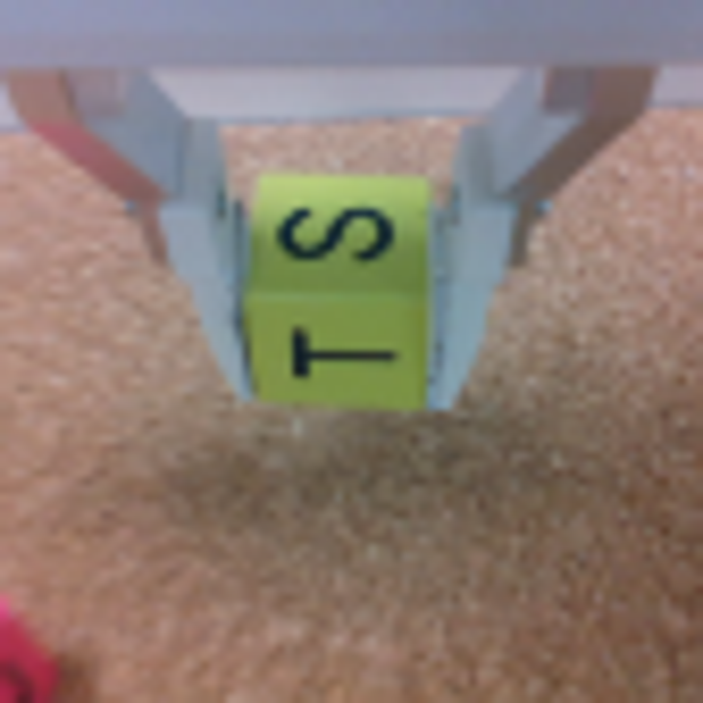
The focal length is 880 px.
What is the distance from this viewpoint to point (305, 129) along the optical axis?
31.8 centimetres

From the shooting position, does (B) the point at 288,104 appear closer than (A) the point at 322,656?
No

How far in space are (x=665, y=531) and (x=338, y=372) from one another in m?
0.098

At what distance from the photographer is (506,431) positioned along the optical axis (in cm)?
24.1

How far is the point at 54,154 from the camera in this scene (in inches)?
12.44

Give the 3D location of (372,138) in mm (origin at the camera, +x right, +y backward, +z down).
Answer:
(4, -315, -77)

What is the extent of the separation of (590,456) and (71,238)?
17.8 centimetres

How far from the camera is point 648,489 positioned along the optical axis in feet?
0.753

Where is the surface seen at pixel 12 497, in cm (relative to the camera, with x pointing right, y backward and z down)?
(-9.0, -23.0, 3.8)

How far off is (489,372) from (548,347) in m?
0.020

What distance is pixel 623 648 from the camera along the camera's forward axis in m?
0.204

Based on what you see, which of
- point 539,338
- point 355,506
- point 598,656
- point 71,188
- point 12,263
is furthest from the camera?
point 71,188

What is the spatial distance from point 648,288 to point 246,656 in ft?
0.529

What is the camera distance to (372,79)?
321mm

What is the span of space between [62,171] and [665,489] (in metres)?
0.224

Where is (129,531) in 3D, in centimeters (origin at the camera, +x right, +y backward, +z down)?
(-5.8, -22.4, 4.5)

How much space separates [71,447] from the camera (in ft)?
0.786

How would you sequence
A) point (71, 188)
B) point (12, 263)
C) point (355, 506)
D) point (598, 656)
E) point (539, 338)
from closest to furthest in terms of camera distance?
1. point (598, 656)
2. point (355, 506)
3. point (539, 338)
4. point (12, 263)
5. point (71, 188)

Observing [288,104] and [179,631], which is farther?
[288,104]

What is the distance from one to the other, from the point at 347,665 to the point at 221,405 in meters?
0.081

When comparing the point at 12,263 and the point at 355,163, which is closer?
the point at 12,263

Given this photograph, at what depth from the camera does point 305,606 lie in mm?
211

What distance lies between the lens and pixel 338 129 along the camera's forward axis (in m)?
0.318
